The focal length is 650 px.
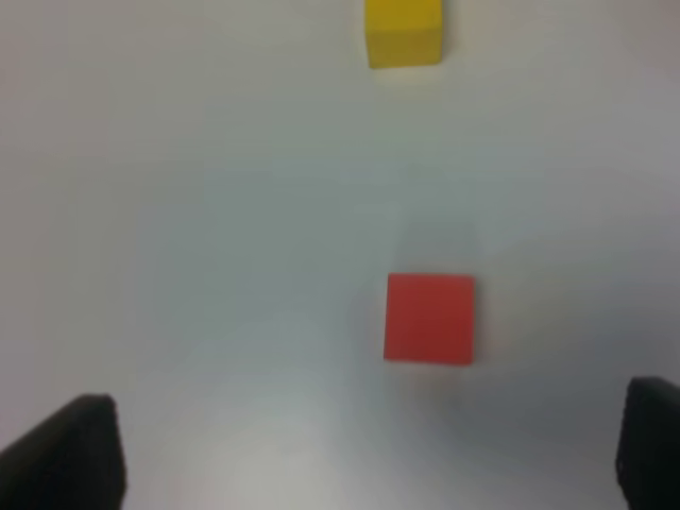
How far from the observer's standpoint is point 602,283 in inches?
11.79

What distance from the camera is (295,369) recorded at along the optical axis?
0.995 ft

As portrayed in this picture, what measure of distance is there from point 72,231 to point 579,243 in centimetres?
24.7

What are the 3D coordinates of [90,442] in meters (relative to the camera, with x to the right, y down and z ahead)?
(-0.041, 0.030, 0.106)

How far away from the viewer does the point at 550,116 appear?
0.319m

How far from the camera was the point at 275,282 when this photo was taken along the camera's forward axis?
31.4 centimetres

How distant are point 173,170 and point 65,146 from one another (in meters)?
0.060

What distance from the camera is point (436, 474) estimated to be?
0.947 feet

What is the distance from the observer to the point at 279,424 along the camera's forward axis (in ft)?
0.978

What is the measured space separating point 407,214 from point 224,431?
134 mm

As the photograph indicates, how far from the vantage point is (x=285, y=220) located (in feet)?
1.051

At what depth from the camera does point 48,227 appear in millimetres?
329

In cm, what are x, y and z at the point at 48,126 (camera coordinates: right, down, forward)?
(-15.4, -6.8, 34.3)

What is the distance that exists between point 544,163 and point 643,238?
5.7 centimetres
